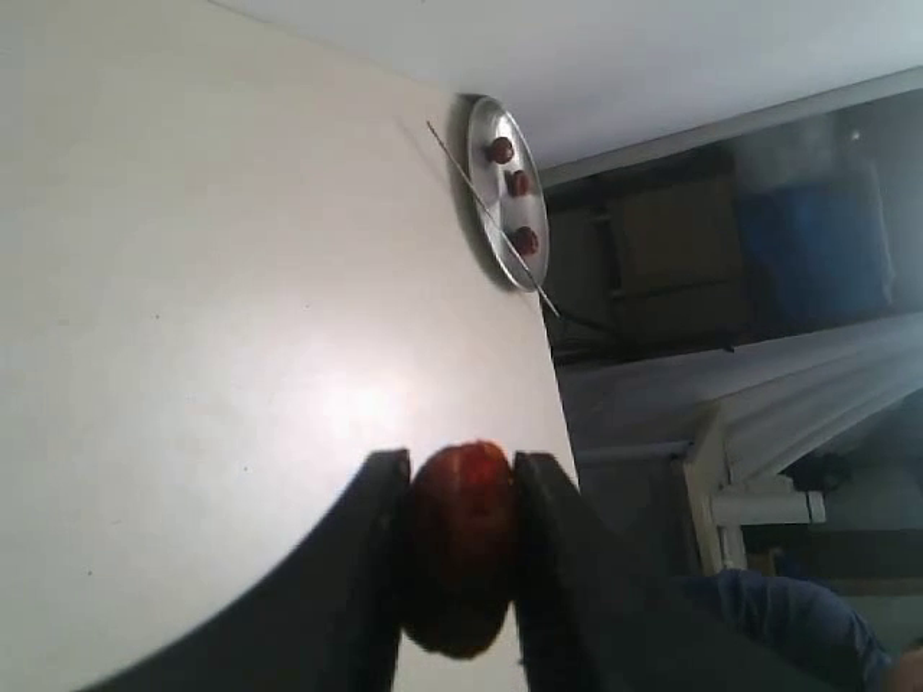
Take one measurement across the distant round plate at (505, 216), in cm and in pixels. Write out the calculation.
Physical span ≈ 20.3 cm
Opposite edges: (473, 108), (543, 283)
Span in the image = sqrt((543 - 473)^2 + (283 - 108)^2) = 188 px
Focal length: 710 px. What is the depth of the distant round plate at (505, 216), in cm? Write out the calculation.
Distance from the camera = focal length * physical span / span in the image = 710 * 20.3 / 188 = 76.7 cm
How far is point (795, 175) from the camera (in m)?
3.070
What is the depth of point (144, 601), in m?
0.287
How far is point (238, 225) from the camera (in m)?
0.375
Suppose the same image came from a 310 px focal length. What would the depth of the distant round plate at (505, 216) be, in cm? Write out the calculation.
Distance from the camera = focal length * physical span / span in the image = 310 * 20.3 / 188 = 33.5 cm
